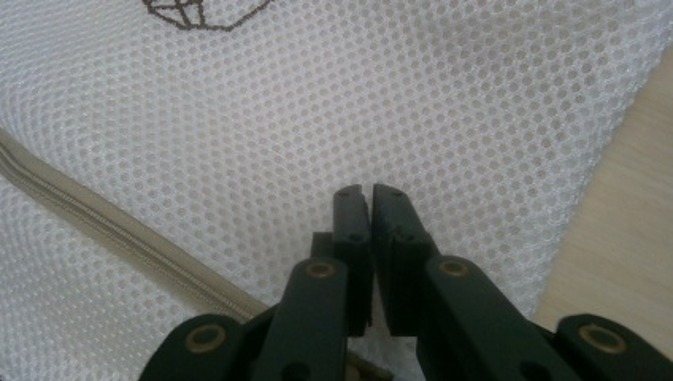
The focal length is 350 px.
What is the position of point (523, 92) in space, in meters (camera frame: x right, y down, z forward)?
(0.055, -0.029, 0.102)

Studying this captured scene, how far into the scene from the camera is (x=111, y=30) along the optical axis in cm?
14.4

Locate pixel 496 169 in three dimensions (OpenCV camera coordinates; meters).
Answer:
(0.047, -0.006, 0.100)

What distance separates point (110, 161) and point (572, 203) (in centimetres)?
14.7

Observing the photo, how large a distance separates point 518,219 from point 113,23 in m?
0.17

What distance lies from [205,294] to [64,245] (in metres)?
0.06

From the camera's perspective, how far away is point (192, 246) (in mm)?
110

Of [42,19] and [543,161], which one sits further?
[42,19]

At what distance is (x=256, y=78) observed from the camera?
125mm

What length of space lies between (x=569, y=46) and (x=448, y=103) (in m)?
0.04

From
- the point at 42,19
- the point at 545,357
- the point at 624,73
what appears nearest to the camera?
the point at 545,357

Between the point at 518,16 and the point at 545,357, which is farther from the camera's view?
the point at 518,16

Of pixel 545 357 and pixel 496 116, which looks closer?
pixel 545 357

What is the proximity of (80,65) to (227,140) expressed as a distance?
7.1 cm

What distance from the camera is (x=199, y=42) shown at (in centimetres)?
13.1

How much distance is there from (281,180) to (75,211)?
0.07m

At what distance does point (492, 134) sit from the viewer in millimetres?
104

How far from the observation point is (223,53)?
129 mm

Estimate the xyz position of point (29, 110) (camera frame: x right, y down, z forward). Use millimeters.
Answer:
(-116, -30, 130)

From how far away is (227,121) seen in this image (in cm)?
12.7

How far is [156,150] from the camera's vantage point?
0.12 metres

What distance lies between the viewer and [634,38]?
0.319ft

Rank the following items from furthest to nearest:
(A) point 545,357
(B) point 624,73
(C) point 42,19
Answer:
(C) point 42,19 > (B) point 624,73 > (A) point 545,357
